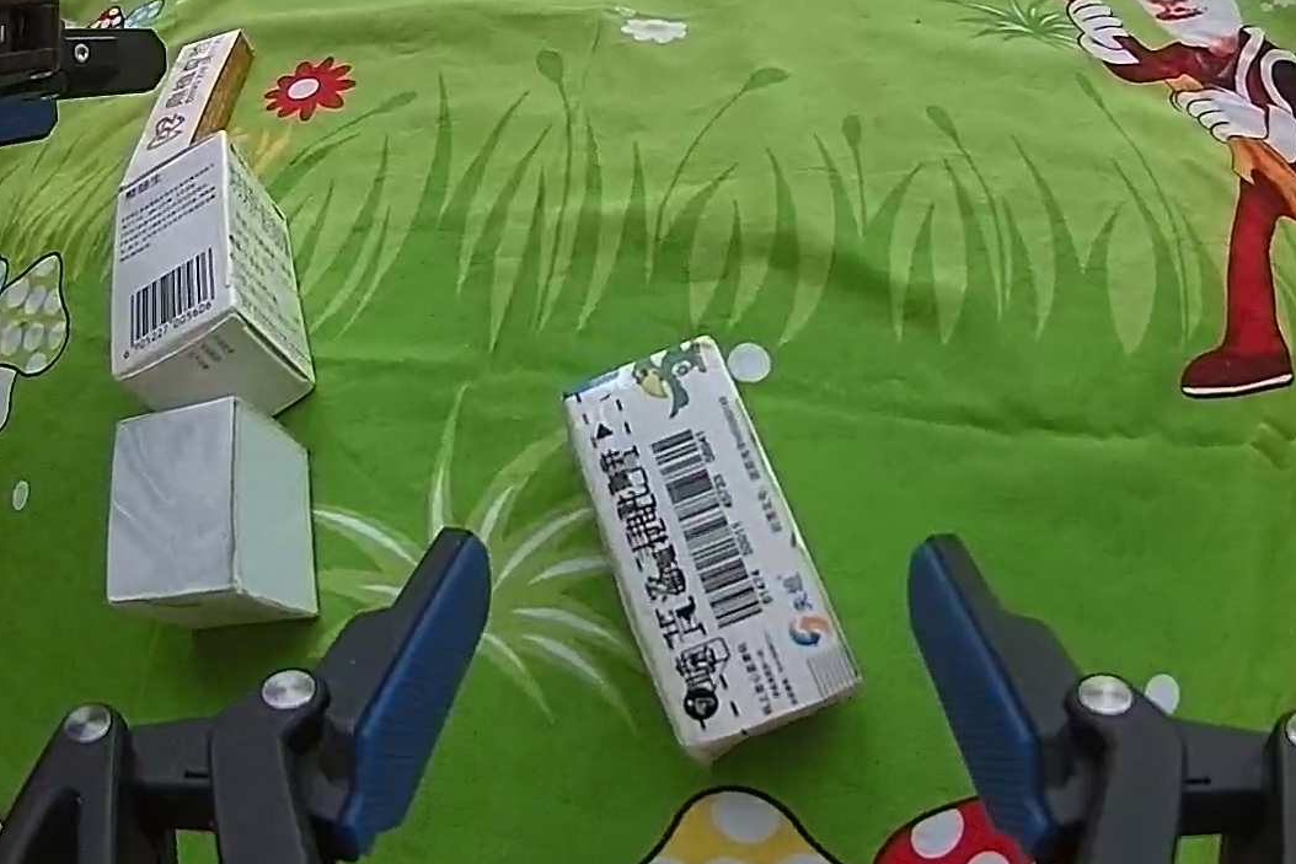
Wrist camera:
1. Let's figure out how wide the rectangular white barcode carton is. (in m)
0.033 m
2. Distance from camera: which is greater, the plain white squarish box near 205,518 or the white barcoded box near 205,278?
the white barcoded box
